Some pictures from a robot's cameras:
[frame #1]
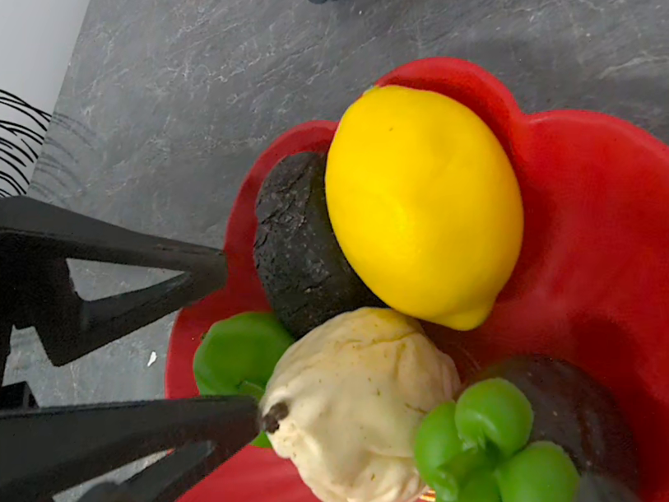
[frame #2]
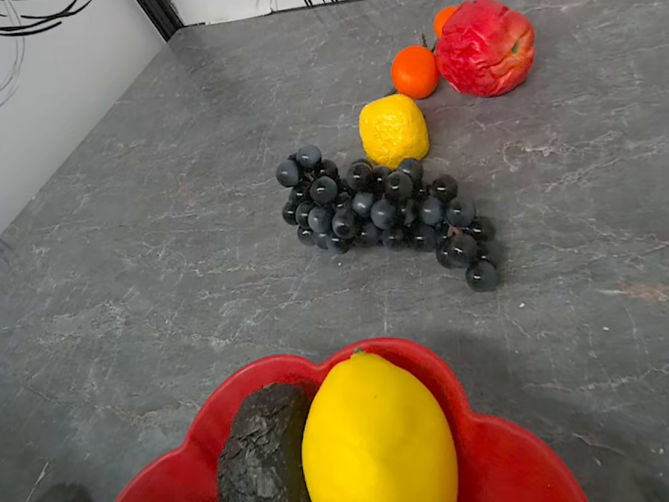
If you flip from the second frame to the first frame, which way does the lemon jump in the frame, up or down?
up

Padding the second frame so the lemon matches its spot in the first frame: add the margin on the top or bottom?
bottom

